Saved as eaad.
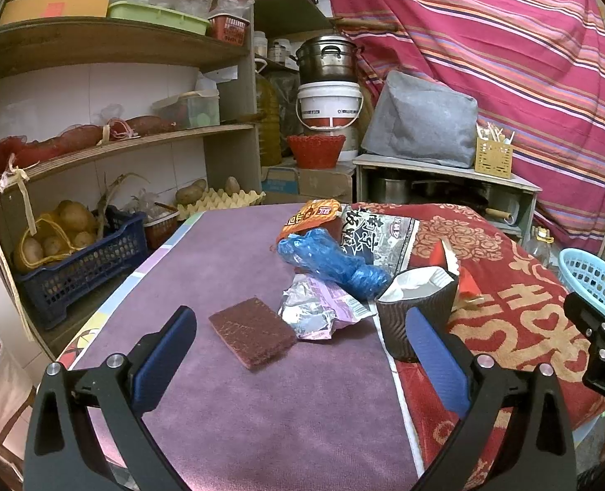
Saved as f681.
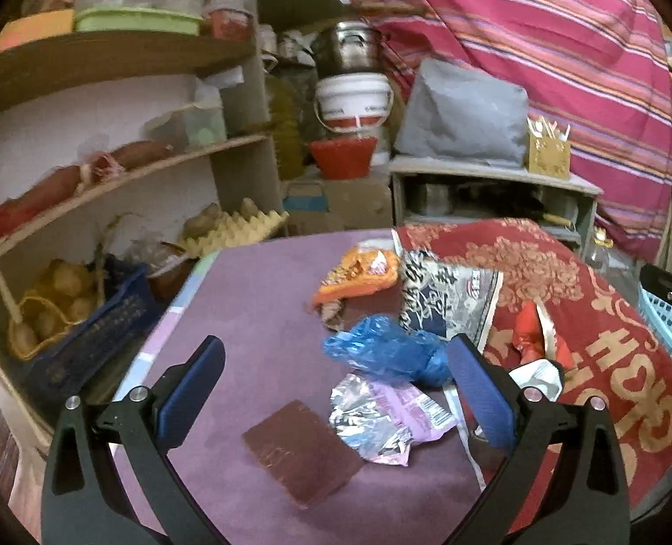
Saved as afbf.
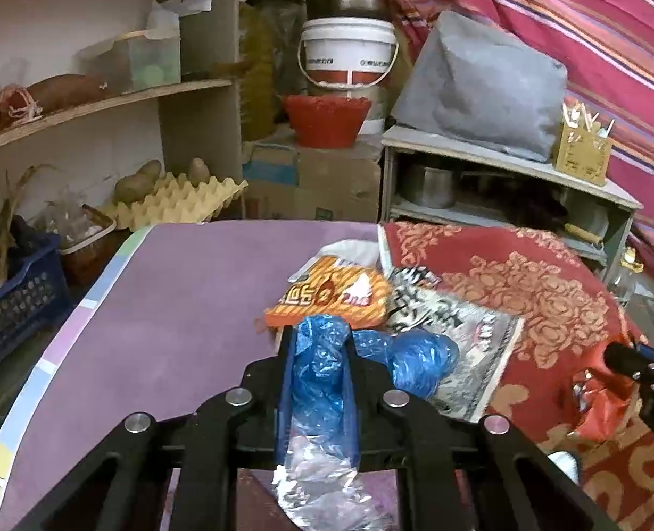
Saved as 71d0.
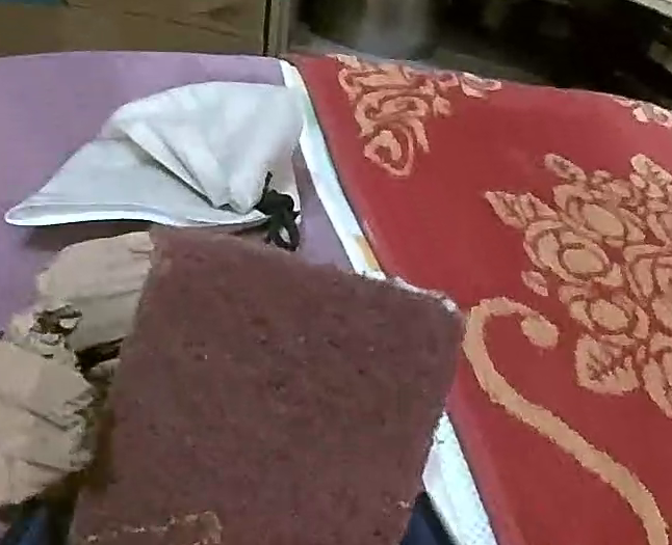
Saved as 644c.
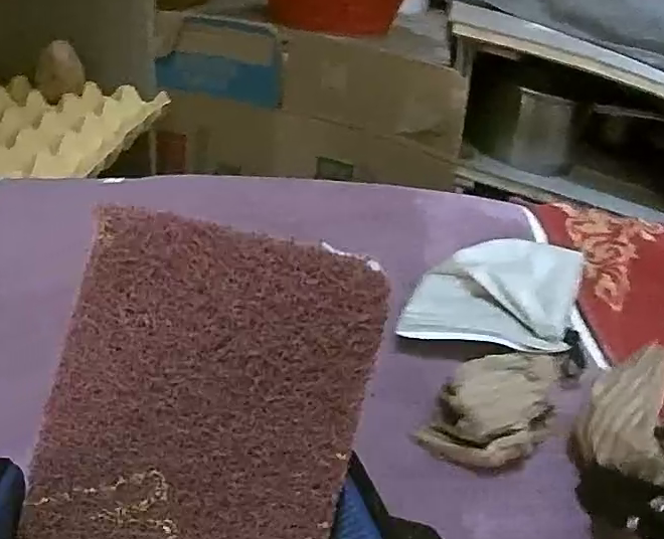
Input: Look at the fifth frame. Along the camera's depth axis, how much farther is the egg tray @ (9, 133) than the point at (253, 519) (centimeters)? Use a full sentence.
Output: Taking the point at (253, 519) as the reference, the egg tray @ (9, 133) is farther away by 45.4 cm.
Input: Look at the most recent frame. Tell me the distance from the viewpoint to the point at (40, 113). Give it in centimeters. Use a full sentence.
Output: Measured from the camera, the point at (40, 113) is 59.8 cm away.
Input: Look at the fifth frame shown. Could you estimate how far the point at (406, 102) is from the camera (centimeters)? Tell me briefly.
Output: The point at (406, 102) sits 64.3 cm from the camera.
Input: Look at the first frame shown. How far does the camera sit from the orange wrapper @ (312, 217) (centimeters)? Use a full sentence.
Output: The range from the camera to the orange wrapper @ (312, 217) is 33.4 cm.
